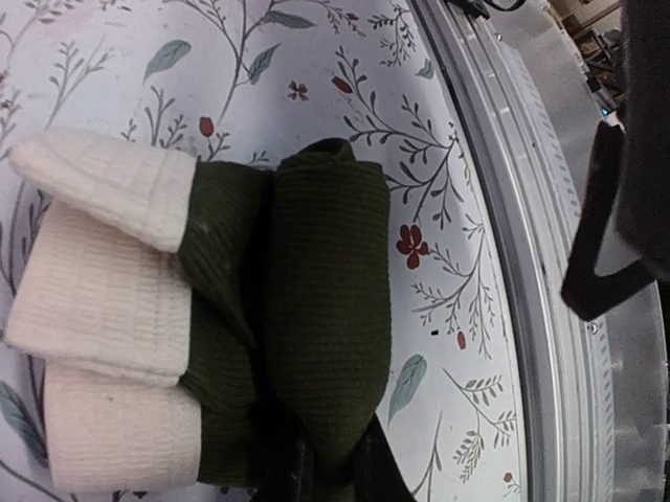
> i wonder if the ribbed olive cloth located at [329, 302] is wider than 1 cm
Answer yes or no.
Yes.
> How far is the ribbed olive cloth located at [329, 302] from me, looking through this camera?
8 cm.
